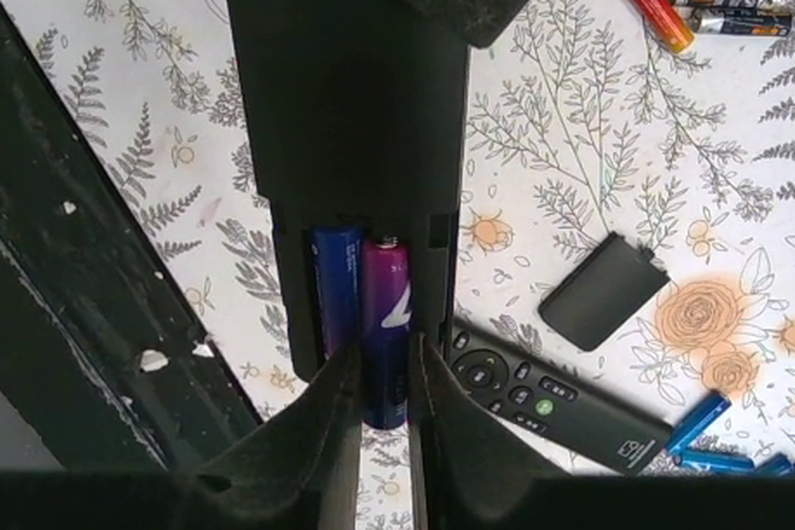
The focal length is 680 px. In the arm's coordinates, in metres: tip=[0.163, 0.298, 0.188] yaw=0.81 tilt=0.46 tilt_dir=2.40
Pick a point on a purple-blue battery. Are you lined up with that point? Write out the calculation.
Purple-blue battery: pixel (385, 271)
Spot straight below the gripper: (385, 353)
Error right in the picture ≈ 0.001 m
Error up in the picture ≈ 0.023 m
Picture right, in the arm's axes = (cos(yaw), sin(yaw)) = (cos(0.81), sin(0.81)) = (0.689, 0.724)
Picture up, in the arm's axes = (-sin(yaw), cos(yaw)) = (-0.724, 0.689)
Move = error right × picture right + error up × picture up = 0.001 × (0.689, 0.724) + 0.023 × (-0.724, 0.689) = (-0.016, 0.017) m
Target = tip + move = (0.163, 0.298) + (-0.016, 0.017) = (0.147, 0.315) m
Length of the move = √((-0.016)² + 0.017²) = 0.023 m
Lined up (within 0.02 m)? 0.023 ≥ 0.02, so no
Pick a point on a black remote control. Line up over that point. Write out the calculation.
Black remote control: pixel (567, 409)
Spot straight below the gripper: (385, 353)
Error right in the picture ≈ 0.090 m
Error up in the picture ≈ -0.132 m
Picture right, in the arm's axes = (cos(yaw), sin(yaw)) = (cos(0.81), sin(0.81)) = (0.689, 0.724)
Picture up, in the arm's axes = (-sin(yaw), cos(yaw)) = (-0.724, 0.689)
Move = error right × picture right + error up × picture up = 0.090 × (0.689, 0.724) + (-0.132) × (-0.724, 0.689) = (0.158, -0.026) m
Target = tip + move = (0.163, 0.298) + (0.158, -0.026) = (0.321, 0.272) m
Length of the move = √(0.158² + (-0.026)²) = 0.160 m
Lined up to begin with (within 0.02 m)? 0.160 ≥ 0.02, so no
